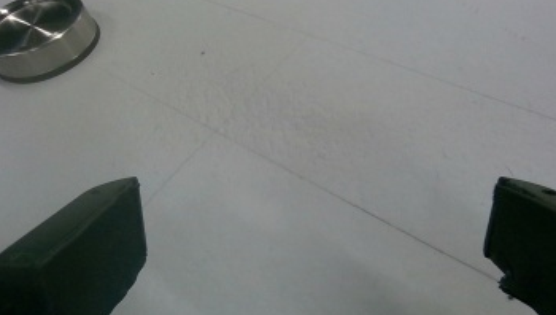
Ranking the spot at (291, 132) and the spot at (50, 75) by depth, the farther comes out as the spot at (50, 75).
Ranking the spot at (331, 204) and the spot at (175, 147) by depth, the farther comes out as the spot at (175, 147).
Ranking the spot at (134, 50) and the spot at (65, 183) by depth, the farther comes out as the spot at (134, 50).
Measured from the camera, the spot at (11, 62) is 0.214 m away.
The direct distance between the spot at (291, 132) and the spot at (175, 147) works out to 0.062 m.
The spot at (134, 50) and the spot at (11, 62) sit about 0.071 m from each other.
